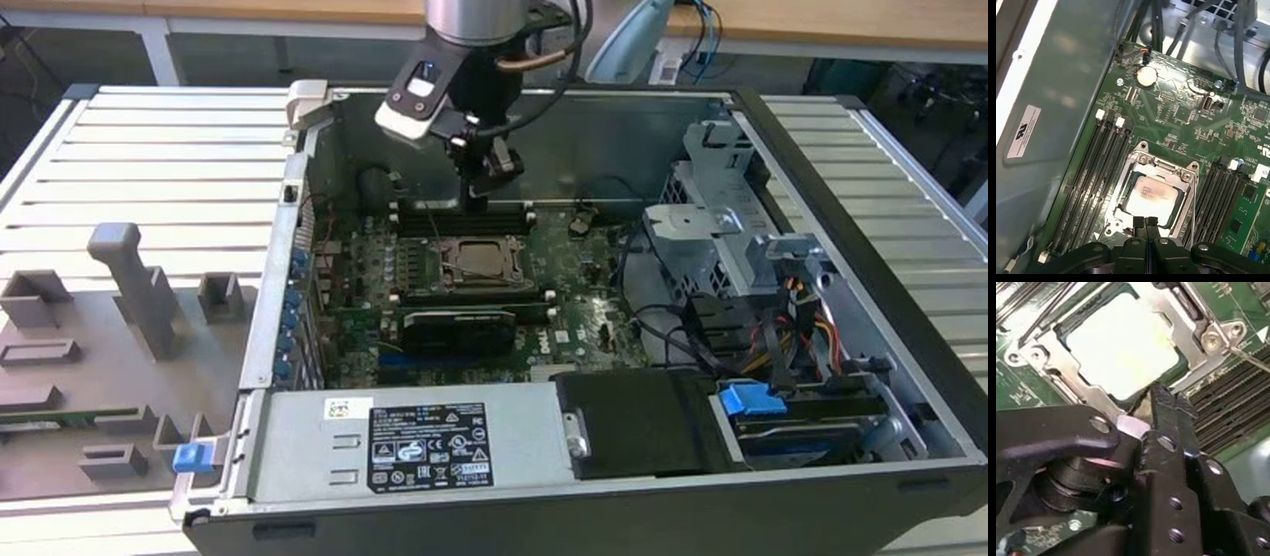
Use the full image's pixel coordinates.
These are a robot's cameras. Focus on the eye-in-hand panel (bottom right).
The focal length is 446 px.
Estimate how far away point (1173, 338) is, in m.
0.21
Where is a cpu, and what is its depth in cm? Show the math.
Position in the image: (1121, 345)
Edges: (1084, 375), (1162, 319)
Size in pixels = sqrt((1162 - 1084)**2 + (375 - 319)**2) = 96 px
Physical size ~ 4.6 cm
Distance from the camera = focal length * physical size / size in pixels = 446 * 4.6 / 96 = 21.4 cm
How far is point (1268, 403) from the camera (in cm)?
23.1
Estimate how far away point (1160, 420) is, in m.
0.14
